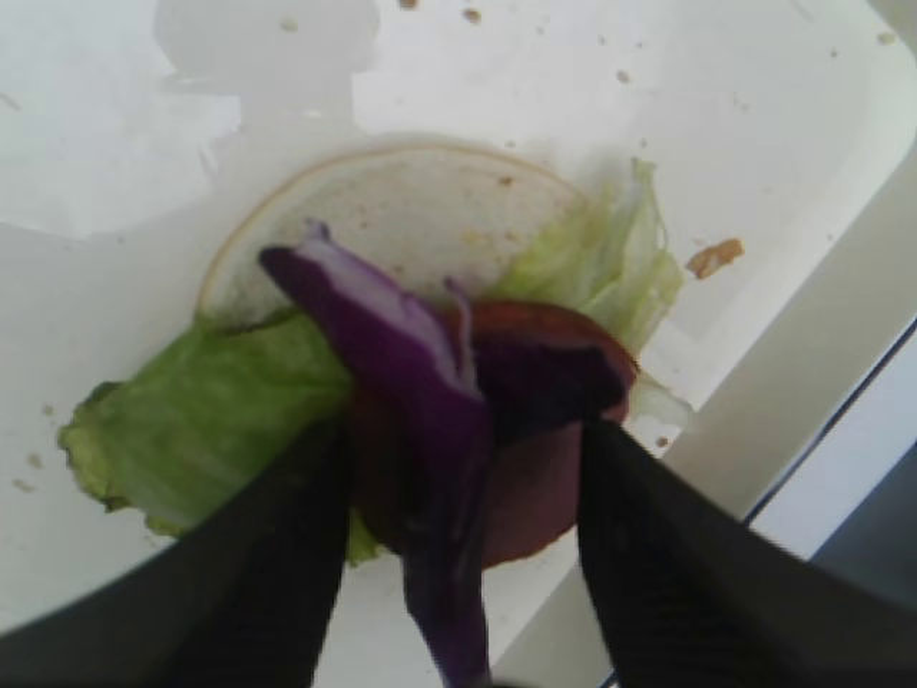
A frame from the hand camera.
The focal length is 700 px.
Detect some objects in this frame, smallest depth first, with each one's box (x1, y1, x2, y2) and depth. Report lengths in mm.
1. green lettuce leaf: [59, 314, 350, 535]; 118 mm
2. reddish brown meat slice: [348, 301, 638, 568]; 125 mm
3. white tray: [0, 0, 917, 687]; 127 mm
4. green lettuce leaf: [489, 159, 683, 355]; 135 mm
5. brown food crumb: [686, 238, 745, 280]; 162 mm

